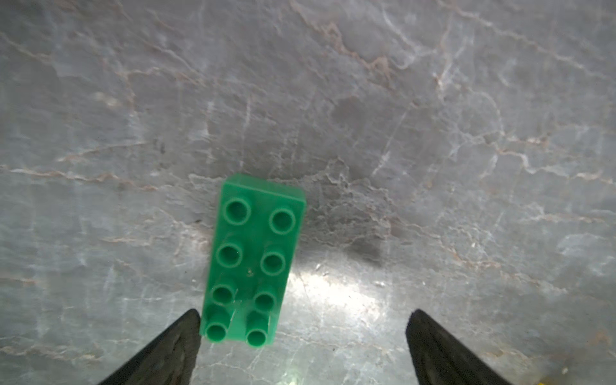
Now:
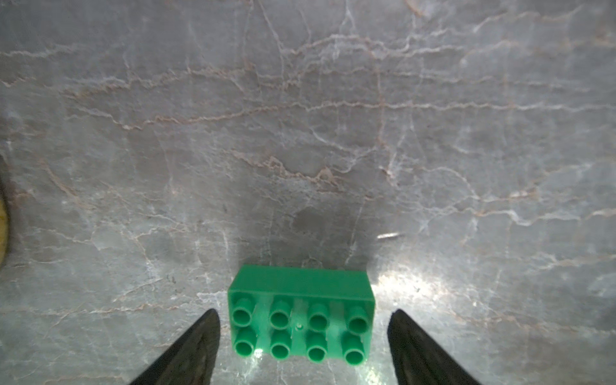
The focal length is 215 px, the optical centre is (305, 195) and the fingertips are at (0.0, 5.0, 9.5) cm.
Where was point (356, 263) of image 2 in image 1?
[383, 176]
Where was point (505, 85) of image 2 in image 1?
[551, 30]
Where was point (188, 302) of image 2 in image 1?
[174, 183]
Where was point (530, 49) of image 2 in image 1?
[576, 4]
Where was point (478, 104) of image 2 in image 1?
[528, 40]
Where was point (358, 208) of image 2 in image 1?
[402, 113]
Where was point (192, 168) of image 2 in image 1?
[235, 3]
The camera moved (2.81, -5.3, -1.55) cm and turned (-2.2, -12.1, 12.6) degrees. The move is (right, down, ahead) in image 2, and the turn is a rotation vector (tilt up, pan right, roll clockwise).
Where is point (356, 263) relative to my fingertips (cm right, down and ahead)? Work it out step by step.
In image 1: (383, 176)
Lens distortion: small
With the camera's turn undone = (383, 176) rotated by (2.2, 12.1, -12.6) degrees = (432, 141)
Shift in y = 141 - 263 = -122 px
Pixels from centre = 141 - 195 = -54 px
Depth = (focal length * move down - pixels from centre * move ahead) / shift = (215 * (-5.3) - (-54) * (-1.55)) / (-122) = (-1139.5 - 83.7) / (-122) = -1223.2 / (-122) = 10.0 cm
Right of the camera: about 2.4 cm
Down from the camera: about 3.0 cm
From the fingertips = (right, down, depth) - fingertips = (2.4, 3.0, 10.0) - (0.0, 5.0, 9.5) = (2.4, -2.0, 0.5) cm
Between the fingers? maybe
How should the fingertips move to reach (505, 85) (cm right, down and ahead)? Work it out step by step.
In image 1: (551, 30)
Lens distortion: small
With the camera's turn undone = (551, 30) rotated by (2.2, 12.1, -12.6) degrees = (640, -118)
Shift in y = -118 - 85 = -203 px
Pixels from centre = -118 - 195 = -313 px
Depth = (focal length * move down - pixels from centre * move ahead) / shift = (215 * (-5.3) - (-313) * (-1.55)) / (-203) = (-1139.5 - 485.15) / (-203) = -1624.65 / (-203) = 8.0 cm
Right of the camera: about 7.4 cm
Down from the camera: about -3.8 cm
From the fingertips = (right, down, depth) - fingertips = (7.4, -3.8, 8.0) - (0.0, 5.0, 9.5) = (7.4, -8.8, -1.5) cm
Between the fingers? no
